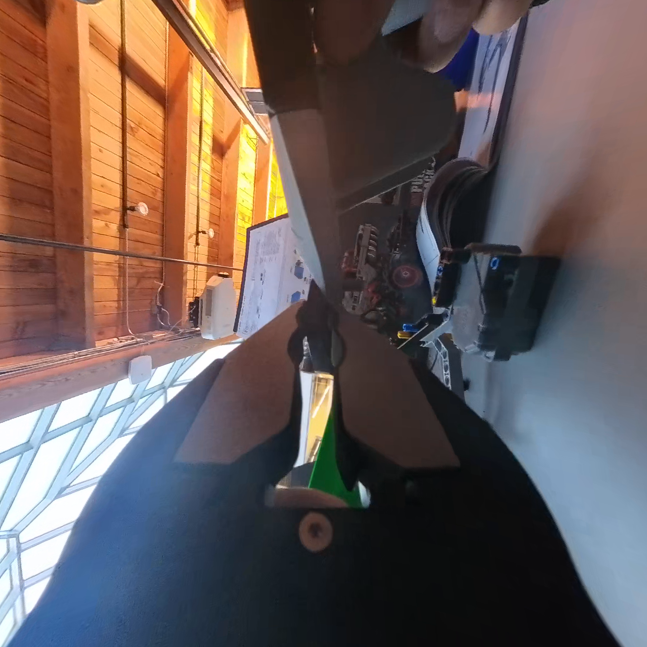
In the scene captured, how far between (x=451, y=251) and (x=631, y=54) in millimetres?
78

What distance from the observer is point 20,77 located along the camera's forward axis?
204.1 cm

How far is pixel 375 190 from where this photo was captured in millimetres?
127

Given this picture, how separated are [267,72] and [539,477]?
6.40 inches

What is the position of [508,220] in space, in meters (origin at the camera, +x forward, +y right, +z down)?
(0.173, 0.108, -0.060)

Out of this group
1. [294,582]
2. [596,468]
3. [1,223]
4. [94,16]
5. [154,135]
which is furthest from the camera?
[154,135]

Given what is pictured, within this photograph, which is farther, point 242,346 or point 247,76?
point 247,76

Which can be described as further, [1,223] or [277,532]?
[1,223]

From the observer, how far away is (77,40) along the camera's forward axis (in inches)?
83.81

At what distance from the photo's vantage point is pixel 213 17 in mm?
3983

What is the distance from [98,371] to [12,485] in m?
3.18

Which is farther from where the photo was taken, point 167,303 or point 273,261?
point 167,303

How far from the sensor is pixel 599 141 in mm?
106

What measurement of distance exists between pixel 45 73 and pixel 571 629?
3.57m

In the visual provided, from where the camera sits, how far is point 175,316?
362.4cm

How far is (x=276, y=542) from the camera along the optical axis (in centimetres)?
4.7

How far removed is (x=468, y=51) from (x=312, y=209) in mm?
401

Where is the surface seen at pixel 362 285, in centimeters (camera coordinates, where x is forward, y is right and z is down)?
(35.7, 4.7, -4.6)

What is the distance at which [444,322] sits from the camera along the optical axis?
0.536 feet

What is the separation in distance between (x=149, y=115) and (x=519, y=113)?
163.75 inches

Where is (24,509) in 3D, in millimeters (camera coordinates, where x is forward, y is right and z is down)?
(3911, -4216, 2621)

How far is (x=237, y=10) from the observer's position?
4.36 metres

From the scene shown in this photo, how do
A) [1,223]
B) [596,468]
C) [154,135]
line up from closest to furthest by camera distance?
[596,468], [1,223], [154,135]
